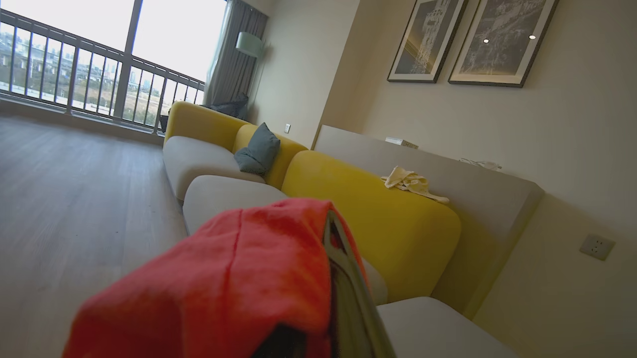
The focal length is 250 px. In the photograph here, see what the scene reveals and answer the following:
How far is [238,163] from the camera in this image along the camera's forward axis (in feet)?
6.019

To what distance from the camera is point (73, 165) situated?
5.634ft

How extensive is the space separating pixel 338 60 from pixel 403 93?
614mm

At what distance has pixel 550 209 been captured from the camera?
1.055 metres

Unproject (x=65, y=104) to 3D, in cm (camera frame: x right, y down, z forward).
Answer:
(-269.5, -79.1, 253.1)

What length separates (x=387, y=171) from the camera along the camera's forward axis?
1.351m

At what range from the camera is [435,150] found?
152.4 cm

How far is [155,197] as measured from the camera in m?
1.680

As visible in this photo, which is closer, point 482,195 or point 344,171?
point 482,195

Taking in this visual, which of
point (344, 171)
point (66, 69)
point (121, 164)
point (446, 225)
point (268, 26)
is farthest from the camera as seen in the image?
point (268, 26)

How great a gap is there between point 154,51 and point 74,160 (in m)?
1.662

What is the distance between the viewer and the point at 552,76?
113.4cm

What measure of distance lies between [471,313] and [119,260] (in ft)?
4.876

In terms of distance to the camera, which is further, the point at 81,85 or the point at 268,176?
the point at 81,85

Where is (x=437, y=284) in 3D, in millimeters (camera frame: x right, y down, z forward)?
(513, 454, 1042)

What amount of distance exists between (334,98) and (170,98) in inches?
87.59

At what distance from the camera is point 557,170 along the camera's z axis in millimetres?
1061

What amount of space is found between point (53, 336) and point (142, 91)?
2.993 meters

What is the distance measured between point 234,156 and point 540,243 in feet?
6.480

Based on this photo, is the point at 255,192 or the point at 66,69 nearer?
the point at 255,192

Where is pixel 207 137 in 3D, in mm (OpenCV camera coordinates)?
(-1087, -400, 2446)

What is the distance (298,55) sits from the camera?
2.514 meters

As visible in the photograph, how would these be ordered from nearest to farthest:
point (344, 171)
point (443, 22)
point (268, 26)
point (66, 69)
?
1. point (344, 171)
2. point (443, 22)
3. point (66, 69)
4. point (268, 26)
